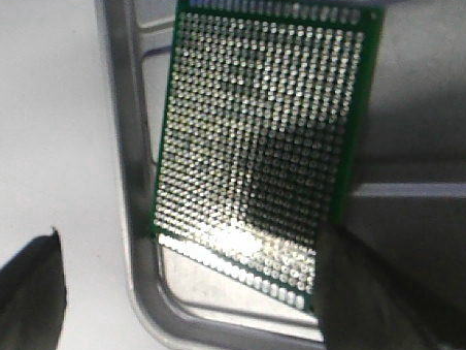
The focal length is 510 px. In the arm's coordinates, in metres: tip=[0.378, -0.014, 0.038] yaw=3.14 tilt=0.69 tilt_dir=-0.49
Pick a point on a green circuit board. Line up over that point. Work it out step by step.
Green circuit board: pixel (269, 80)
Where the gripper would land: (256, 238)
Error right in the picture ≈ 0.005 m
Error up in the picture ≈ 0.044 m
Picture right, in the arm's axes = (cos(yaw), sin(yaw)) = (cos(3.14), sin(3.14)) = (-1.000, 0.002)
Picture up, in the arm's axes = (-sin(yaw), cos(yaw)) = (-0.002, -1.000)
Move = error right × picture right + error up × picture up = 0.005 × (-1.000, 0.002) + 0.044 × (-0.002, -1.000) = (-0.005, -0.044) m
New position = tip + move = (0.378, -0.014) + (-0.005, -0.044) = (0.373, -0.058) m
Distance to move = √((-0.005)² + (-0.044)²) = 0.044 m
Lined up to begin with (within 0.02 m)? 0.044 ≥ 0.02, so no
